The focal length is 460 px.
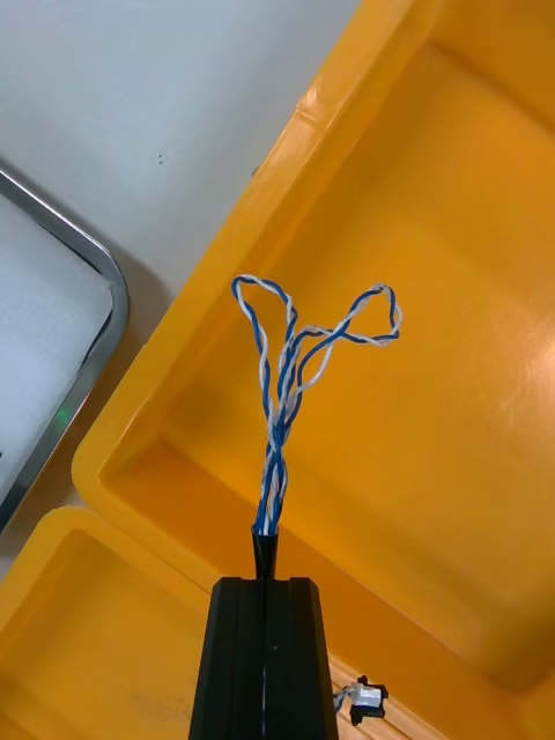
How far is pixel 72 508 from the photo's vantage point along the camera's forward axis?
0.794 ft

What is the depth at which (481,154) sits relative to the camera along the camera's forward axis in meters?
0.229

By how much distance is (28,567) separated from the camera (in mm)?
257

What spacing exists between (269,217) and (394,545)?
214 mm

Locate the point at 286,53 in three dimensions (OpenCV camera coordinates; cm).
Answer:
(0.9, -16.1, 23.0)

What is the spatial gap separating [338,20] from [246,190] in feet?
0.372

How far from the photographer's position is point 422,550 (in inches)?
11.23

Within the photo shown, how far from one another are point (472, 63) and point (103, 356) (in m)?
0.244

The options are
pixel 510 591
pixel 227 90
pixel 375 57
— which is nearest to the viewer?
pixel 375 57

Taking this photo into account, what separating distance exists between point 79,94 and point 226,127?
8.7 centimetres

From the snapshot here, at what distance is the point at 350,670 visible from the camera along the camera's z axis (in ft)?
0.781

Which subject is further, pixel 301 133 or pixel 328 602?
pixel 328 602

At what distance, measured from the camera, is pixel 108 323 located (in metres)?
0.275

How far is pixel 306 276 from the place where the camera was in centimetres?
25.7

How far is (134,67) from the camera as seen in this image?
24.5 cm

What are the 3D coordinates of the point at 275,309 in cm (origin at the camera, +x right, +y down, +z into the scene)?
(0.5, -3.5, 26.4)

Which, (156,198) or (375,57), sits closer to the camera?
(375,57)

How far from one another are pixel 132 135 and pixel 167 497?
0.205 metres

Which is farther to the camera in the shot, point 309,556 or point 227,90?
point 309,556

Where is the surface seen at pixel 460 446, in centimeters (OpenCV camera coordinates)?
(11.3, 4.5, 26.6)

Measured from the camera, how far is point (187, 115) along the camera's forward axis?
246 mm

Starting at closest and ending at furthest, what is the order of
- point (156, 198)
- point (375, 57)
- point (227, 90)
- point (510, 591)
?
point (375, 57) → point (227, 90) → point (156, 198) → point (510, 591)

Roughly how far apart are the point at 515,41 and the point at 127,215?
208mm
